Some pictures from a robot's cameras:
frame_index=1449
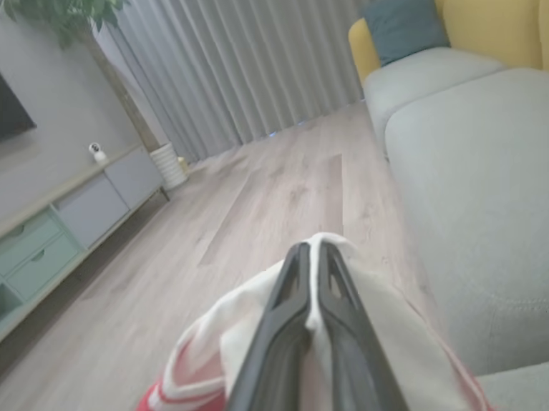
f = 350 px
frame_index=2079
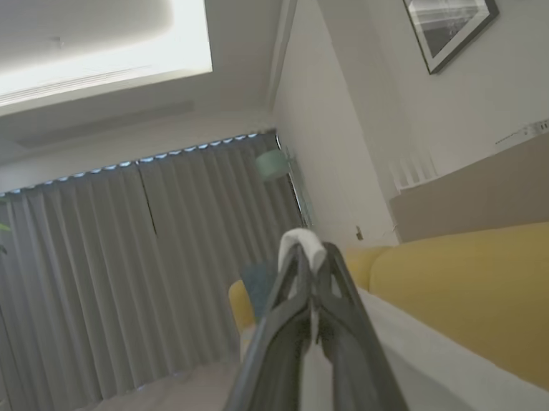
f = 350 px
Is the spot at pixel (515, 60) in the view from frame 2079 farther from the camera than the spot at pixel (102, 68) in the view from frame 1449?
no

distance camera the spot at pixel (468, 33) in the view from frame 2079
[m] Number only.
1.25

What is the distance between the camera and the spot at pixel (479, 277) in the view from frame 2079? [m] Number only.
0.75

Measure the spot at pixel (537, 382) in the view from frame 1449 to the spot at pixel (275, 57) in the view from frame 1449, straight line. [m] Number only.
3.45

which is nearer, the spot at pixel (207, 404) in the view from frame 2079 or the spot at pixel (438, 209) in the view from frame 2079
spot at pixel (438, 209) in the view from frame 2079

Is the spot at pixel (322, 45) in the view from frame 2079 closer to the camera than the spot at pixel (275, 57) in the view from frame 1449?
yes

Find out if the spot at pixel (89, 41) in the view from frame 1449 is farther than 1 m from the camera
yes

